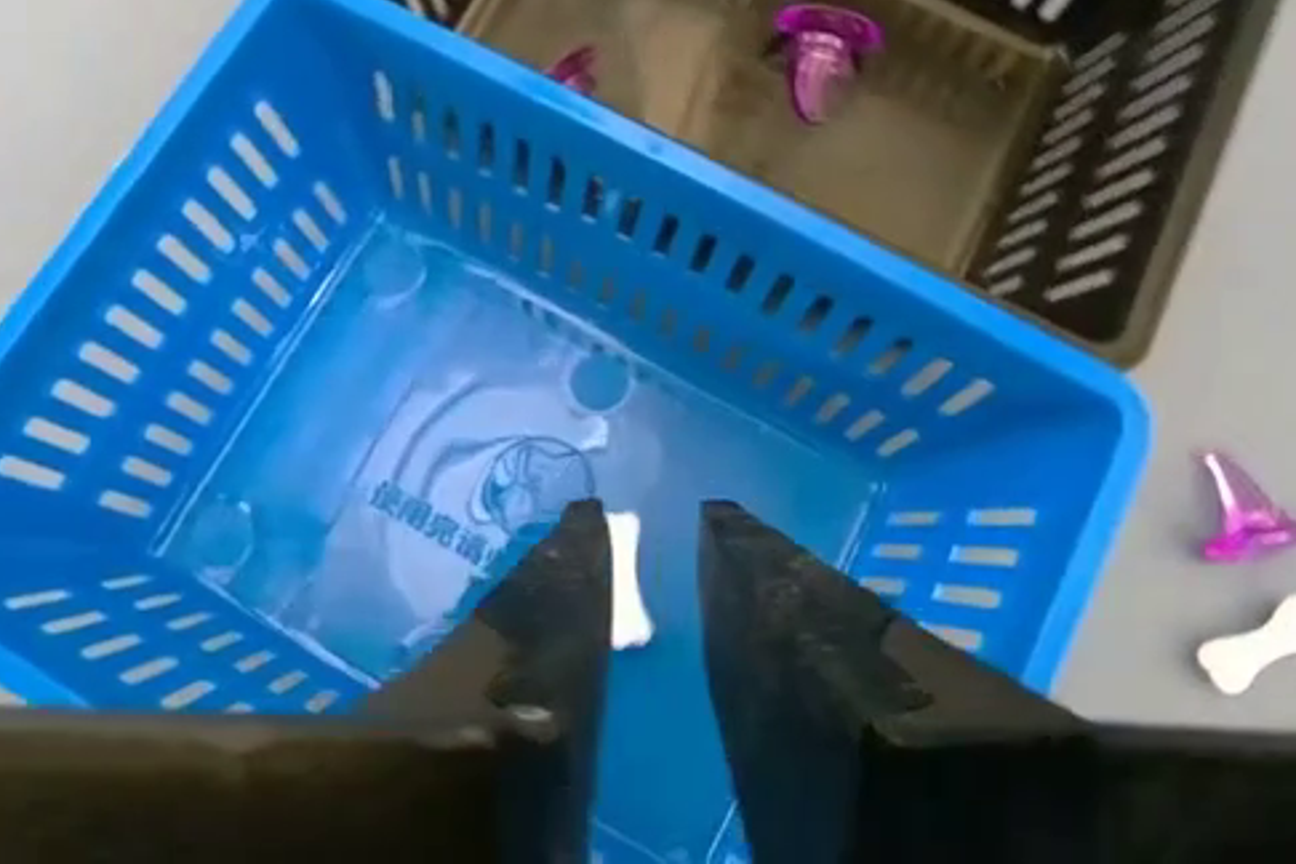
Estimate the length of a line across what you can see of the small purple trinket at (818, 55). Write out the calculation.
Physical size ≈ 2.1 cm
Edges: (777, 22), (850, 81)
Apparent size = √((850 - 777)² + (81 - 22)²) = 94 px
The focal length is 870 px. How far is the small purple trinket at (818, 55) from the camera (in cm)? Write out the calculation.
Depth = focal length × physical size / apparent size = 870 × 2.1 / 94 = 19.4 cm
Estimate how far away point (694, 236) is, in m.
0.138
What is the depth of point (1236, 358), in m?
0.184
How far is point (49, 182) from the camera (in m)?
0.192
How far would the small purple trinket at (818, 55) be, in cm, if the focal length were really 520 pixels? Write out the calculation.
Depth = focal length × physical size / apparent size = 520 × 2.1 / 94 = 11.6 cm
